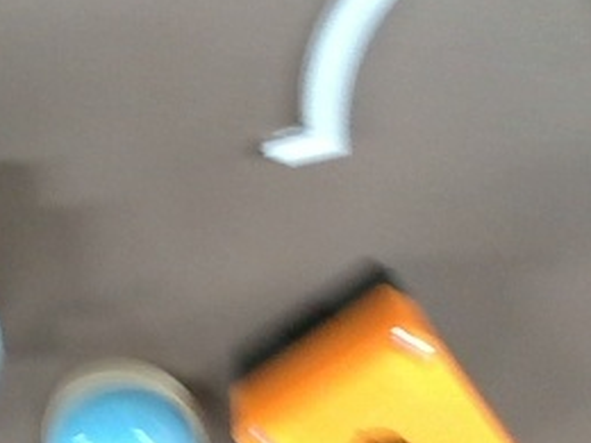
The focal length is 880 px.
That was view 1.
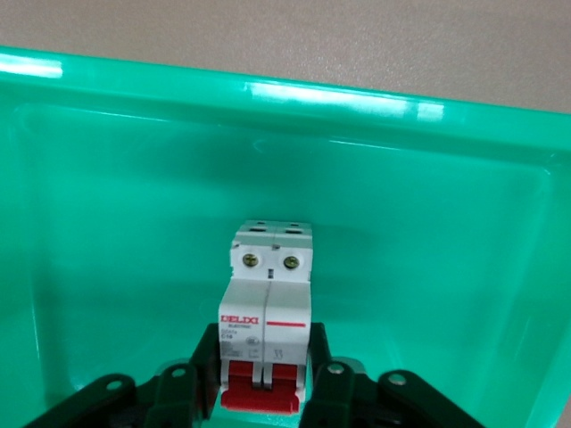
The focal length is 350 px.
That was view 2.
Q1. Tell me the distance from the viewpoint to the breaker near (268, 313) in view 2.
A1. 133 mm.

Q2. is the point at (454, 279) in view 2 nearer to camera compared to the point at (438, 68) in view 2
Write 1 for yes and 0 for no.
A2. 0

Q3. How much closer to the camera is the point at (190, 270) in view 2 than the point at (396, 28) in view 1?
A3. 117 mm.

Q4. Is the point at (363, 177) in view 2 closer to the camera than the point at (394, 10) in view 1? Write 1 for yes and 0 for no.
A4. 1

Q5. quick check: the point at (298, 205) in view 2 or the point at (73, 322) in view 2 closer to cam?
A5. The point at (298, 205) in view 2.

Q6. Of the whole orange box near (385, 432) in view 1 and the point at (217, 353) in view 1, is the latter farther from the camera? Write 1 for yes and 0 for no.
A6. 1

